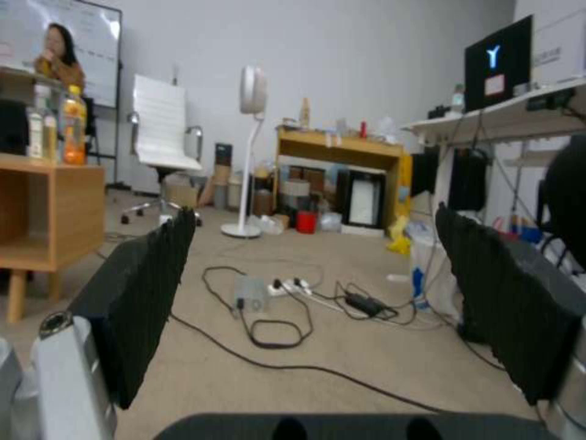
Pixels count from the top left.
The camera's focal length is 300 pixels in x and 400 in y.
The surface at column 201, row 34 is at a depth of 3.72 metres.
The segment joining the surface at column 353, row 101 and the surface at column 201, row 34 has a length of 2.07 metres.
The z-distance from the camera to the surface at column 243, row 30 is 3.80 metres.
